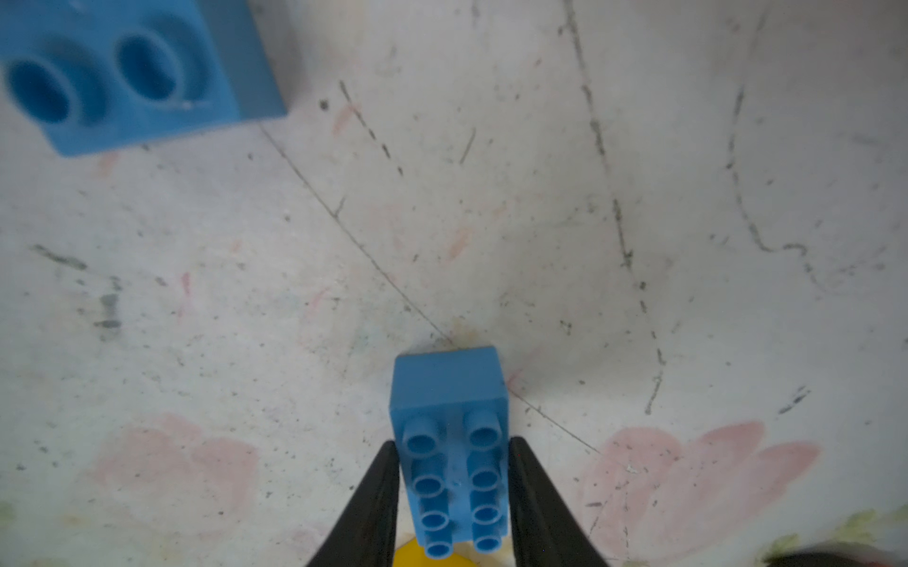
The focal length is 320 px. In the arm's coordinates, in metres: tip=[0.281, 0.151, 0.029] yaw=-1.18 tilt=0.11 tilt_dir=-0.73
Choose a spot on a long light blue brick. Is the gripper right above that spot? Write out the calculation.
Long light blue brick: at (448, 383)
Where the gripper would land: (452, 459)
Gap right in the picture ≈ -0.001 m
Gap up in the picture ≈ 0.024 m
Picture right, in the arm's axes = (cos(yaw), sin(yaw)) = (cos(-1.18), sin(-1.18)) = (0.381, -0.925)
Picture up, in the arm's axes = (-sin(yaw), cos(yaw)) = (0.925, 0.381)
Move = gap right × picture right + gap up × picture up = -0.001 × (0.381, -0.925) + 0.024 × (0.925, 0.381) = (0.022, 0.010) m
Target = tip + move = (0.281, 0.151) + (0.022, 0.010) = (0.303, 0.161) m
Distance to move = √(0.022² + 0.010²) = 0.024 m
Lined up (within 0.02 m)? 0.024 ≥ 0.02, so no
